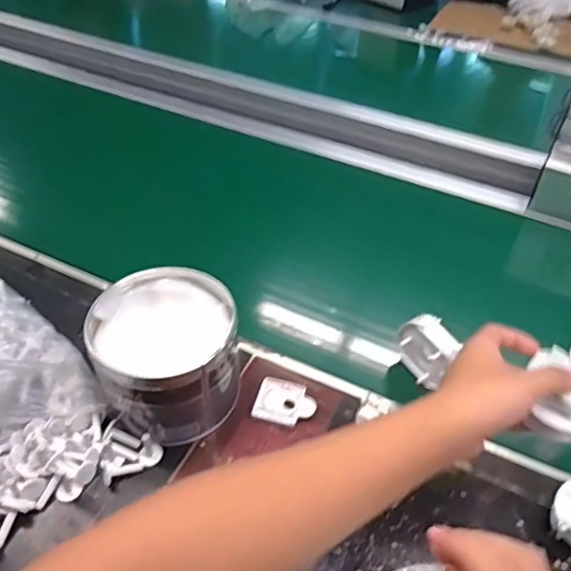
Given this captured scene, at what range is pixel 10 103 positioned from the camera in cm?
164.5

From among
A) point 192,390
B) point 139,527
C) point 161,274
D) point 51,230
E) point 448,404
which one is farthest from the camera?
point 51,230

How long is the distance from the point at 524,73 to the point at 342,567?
1.596 m

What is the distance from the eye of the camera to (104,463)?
493 millimetres

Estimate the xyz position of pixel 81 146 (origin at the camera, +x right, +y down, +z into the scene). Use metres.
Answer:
(-0.635, -0.434, 1.761)

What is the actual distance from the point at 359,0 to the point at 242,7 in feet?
1.001

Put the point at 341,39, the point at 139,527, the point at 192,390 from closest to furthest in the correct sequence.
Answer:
1. the point at 139,527
2. the point at 192,390
3. the point at 341,39

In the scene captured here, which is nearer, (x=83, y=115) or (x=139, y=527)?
(x=139, y=527)

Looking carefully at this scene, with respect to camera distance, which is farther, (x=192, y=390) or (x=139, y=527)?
(x=192, y=390)

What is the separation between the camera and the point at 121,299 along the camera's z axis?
0.525 metres

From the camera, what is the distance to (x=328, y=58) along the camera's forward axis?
1.627 metres

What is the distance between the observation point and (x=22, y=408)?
0.528m

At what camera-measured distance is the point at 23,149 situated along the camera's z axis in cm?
179.5

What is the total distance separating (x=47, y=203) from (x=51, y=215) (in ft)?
0.195

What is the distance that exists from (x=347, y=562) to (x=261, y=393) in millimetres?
169

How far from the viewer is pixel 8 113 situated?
167.4 centimetres

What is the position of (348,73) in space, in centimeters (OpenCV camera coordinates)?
(18.5, -61.8, 165.3)

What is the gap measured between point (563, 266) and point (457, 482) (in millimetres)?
471

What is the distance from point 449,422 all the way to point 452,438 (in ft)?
0.037

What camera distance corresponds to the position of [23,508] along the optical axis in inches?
18.07

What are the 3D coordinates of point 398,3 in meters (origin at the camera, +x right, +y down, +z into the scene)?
(0.286, -0.714, 1.433)

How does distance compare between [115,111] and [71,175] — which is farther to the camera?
[71,175]

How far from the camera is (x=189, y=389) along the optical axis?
490 millimetres
